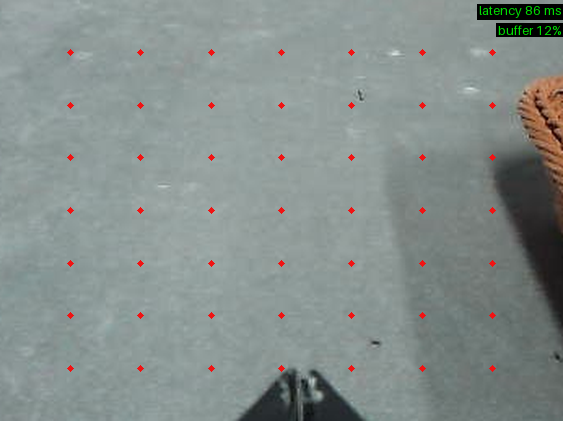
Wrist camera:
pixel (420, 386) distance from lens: 28.0 cm
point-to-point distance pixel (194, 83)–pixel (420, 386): 30.8 cm
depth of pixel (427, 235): 36.5 cm
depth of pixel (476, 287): 32.9 cm
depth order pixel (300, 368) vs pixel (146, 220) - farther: pixel (146, 220)
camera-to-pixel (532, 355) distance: 29.3 cm
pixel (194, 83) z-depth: 52.0 cm
